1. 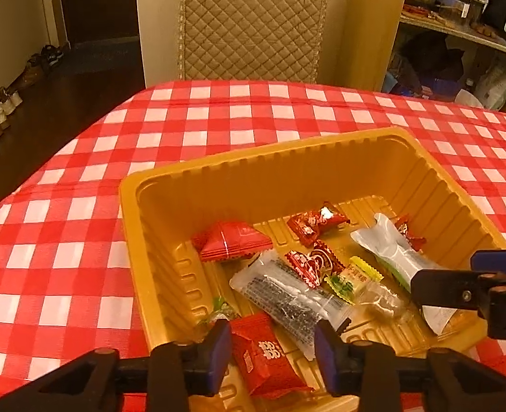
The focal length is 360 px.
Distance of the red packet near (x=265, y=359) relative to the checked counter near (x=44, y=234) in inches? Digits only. 9.6
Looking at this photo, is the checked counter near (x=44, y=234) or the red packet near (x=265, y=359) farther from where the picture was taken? checked counter
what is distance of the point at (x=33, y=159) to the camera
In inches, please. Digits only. 61.7
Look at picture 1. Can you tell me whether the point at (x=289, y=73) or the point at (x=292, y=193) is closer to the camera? point at (x=292, y=193)
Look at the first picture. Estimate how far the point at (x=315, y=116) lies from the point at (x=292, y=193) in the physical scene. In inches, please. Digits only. 7.0
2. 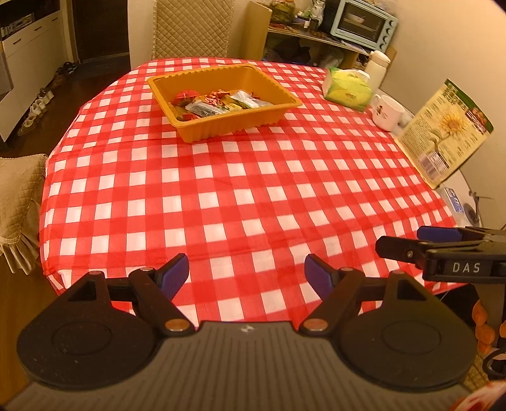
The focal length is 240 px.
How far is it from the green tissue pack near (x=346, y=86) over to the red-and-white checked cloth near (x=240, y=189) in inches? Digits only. 18.3
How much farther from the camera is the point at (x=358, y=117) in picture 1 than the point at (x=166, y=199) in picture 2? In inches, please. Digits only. 4.9
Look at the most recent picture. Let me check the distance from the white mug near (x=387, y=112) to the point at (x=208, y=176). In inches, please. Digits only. 20.7
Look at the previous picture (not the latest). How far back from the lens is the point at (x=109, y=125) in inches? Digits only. 16.9
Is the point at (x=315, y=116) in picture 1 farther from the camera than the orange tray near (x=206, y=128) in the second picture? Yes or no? Yes
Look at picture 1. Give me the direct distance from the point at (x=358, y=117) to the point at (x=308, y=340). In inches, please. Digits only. 13.1
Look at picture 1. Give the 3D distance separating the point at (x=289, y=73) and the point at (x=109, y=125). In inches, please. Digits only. 29.9
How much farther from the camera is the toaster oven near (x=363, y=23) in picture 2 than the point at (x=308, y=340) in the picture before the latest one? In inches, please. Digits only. 30.7
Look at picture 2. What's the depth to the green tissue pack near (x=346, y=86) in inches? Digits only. 22.4
